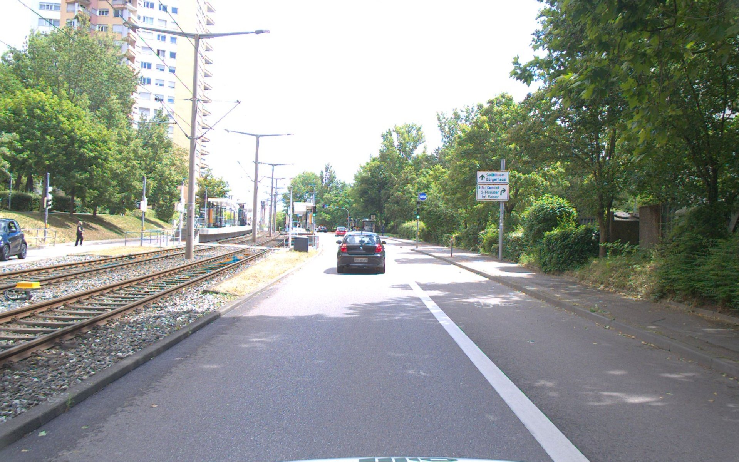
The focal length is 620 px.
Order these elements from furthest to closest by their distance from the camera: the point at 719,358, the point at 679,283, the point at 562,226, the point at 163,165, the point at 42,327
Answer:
1. the point at 163,165
2. the point at 562,226
3. the point at 679,283
4. the point at 42,327
5. the point at 719,358

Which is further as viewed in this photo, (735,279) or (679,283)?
(679,283)

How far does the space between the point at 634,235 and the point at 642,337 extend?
11059 millimetres

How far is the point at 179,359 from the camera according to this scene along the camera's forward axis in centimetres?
727

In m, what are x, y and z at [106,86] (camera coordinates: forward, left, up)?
(63.89, 26.98, 14.17)

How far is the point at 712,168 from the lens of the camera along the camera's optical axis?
12133mm

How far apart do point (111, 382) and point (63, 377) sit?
0.50 m

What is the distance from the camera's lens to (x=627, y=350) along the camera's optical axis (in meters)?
8.16

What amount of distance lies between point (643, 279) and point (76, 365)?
12.2m

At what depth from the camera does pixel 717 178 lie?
1223cm

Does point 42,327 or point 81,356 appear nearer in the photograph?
point 81,356

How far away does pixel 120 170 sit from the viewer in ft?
170

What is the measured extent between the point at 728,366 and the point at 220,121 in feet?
83.0

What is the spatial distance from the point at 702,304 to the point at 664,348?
3.55 m

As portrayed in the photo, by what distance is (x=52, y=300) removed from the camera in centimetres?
1311

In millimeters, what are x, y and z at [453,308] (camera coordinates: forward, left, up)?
(12309, -1660, -1472)

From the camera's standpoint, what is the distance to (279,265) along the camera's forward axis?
22.8 meters

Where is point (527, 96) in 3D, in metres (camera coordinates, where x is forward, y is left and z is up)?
(17.43, -4.45, 3.60)

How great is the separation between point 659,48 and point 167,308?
9.14 metres

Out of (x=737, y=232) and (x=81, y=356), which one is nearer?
(x=81, y=356)

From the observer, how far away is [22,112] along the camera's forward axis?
1714 inches

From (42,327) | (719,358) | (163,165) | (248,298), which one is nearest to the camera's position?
(719,358)

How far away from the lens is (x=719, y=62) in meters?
11.0
